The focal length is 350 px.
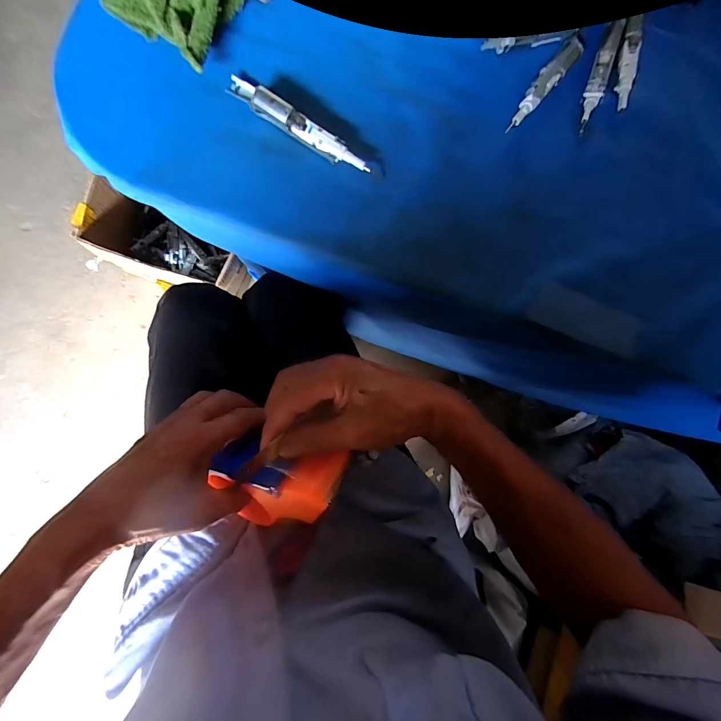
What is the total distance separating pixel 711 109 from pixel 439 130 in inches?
12.17

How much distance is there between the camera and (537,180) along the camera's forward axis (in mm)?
333

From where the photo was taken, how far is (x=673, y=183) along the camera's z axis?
0.359 metres

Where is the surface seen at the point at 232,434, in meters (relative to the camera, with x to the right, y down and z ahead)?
(-0.107, 0.062, 0.291)

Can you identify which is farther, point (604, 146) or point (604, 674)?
point (604, 146)

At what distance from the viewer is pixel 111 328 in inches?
33.80

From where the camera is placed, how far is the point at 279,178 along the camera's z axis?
317 millimetres

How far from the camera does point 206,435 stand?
0.909 ft

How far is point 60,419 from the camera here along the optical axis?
0.838 m

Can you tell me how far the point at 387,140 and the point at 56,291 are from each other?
908 millimetres

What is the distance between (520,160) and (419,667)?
1.374 feet

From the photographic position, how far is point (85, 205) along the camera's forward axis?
0.683 meters

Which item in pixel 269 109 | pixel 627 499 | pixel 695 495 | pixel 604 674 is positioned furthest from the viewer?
pixel 627 499

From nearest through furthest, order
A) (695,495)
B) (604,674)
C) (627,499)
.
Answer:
(604,674) → (695,495) → (627,499)

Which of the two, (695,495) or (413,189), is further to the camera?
(695,495)

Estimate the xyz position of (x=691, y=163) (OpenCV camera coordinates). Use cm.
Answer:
(34.2, -20.4, 36.2)

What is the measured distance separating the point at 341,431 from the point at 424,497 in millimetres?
195

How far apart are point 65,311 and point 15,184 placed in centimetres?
31.9

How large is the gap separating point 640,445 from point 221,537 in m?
0.868

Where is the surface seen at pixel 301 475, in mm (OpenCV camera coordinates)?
(-46, 89, 273)

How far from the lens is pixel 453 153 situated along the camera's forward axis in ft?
1.072

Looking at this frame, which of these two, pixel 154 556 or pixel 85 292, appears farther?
pixel 85 292

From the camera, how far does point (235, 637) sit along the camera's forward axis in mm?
269
